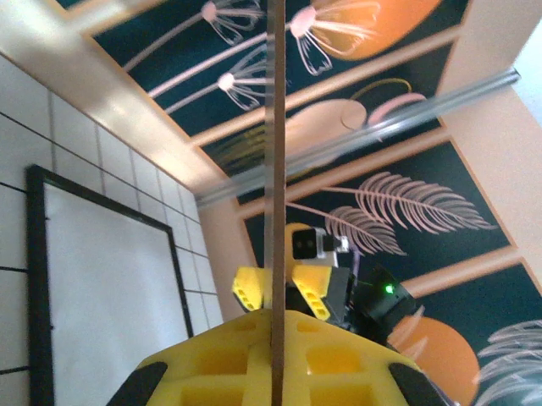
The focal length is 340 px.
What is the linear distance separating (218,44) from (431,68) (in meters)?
0.51

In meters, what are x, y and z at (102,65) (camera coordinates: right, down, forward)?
(-0.258, -0.215, 0.512)

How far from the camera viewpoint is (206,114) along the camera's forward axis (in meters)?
0.69

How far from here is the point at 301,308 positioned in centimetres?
40.2

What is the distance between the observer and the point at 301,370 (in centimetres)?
6.2

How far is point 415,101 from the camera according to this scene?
0.89m

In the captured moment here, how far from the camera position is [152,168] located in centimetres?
77.1

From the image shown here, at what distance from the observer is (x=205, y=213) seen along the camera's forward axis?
100.9cm

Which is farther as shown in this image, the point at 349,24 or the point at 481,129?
the point at 481,129

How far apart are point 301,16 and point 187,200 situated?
54.2 cm

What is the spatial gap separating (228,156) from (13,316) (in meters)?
0.61

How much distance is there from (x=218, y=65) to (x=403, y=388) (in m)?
0.61

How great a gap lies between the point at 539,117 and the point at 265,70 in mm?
711

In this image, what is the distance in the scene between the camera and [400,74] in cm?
75.5

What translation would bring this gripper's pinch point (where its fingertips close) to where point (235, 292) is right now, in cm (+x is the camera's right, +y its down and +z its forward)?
(-4.2, 7.1, 31.0)

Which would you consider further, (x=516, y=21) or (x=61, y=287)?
(x=516, y=21)

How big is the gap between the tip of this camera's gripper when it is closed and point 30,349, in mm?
359

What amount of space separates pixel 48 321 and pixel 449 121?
0.96 metres

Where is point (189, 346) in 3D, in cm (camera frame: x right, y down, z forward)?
(-1.7, 3.0, 7.1)

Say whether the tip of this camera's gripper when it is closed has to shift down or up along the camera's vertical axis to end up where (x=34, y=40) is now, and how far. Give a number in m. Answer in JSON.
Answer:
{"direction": "up", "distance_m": 0.255}

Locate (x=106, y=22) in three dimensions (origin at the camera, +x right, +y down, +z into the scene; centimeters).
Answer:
(-22.4, -25.1, 45.5)

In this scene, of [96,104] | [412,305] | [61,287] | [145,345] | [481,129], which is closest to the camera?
[61,287]

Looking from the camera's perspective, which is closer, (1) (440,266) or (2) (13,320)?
(2) (13,320)

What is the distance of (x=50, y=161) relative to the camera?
1.511 ft

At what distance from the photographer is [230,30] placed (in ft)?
1.73

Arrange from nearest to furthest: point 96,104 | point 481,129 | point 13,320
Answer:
point 13,320 → point 96,104 → point 481,129

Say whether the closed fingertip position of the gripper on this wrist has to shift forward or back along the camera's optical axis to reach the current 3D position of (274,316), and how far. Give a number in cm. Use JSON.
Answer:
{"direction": "back", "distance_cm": 2.3}
